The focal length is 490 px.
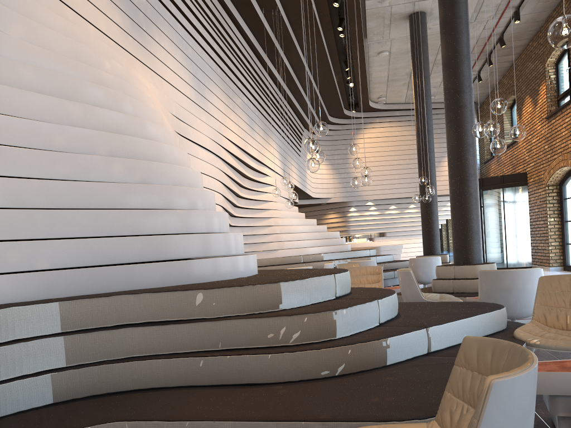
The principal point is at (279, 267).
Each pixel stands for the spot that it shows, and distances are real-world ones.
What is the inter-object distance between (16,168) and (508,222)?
14.2 m

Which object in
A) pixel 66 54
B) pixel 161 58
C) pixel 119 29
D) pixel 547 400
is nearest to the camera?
pixel 547 400

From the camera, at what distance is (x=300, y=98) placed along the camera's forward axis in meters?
14.3

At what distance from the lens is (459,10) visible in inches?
252

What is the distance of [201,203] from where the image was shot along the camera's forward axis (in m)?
3.83

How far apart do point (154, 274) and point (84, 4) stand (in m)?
2.43

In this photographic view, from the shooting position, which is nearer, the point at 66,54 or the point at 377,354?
the point at 377,354

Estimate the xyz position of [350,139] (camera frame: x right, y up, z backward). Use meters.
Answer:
(2.68, 4.86, -18.64)

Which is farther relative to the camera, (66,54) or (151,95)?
(151,95)

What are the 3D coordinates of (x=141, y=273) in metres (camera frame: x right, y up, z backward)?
(-0.87, -0.04, -3.09)

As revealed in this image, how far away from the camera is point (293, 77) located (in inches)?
492

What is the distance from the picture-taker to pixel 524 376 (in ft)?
4.07

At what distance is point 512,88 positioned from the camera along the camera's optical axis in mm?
14996

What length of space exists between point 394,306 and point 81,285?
205cm

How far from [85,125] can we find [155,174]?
0.56 meters

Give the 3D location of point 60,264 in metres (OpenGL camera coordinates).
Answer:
(-1.30, 0.01, -2.91)

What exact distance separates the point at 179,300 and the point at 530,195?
13785 mm

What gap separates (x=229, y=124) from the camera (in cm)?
783

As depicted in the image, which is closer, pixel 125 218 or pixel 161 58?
pixel 125 218

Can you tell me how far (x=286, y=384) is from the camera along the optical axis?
265 cm

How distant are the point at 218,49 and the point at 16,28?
4.86 meters

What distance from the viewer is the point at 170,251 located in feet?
11.0

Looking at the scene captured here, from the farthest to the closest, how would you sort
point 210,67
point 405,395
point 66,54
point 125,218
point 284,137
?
point 284,137, point 210,67, point 66,54, point 125,218, point 405,395
